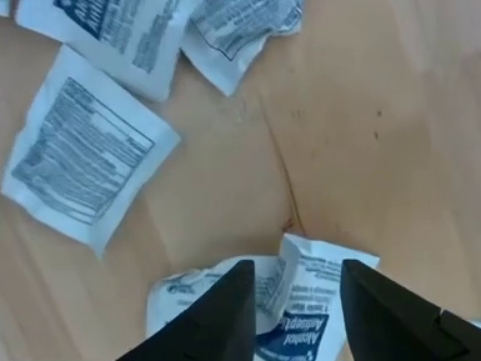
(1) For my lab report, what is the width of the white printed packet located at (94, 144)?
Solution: Probably around 4.2 centimetres.
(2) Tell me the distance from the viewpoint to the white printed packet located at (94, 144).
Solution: Estimated at 12.4 centimetres.
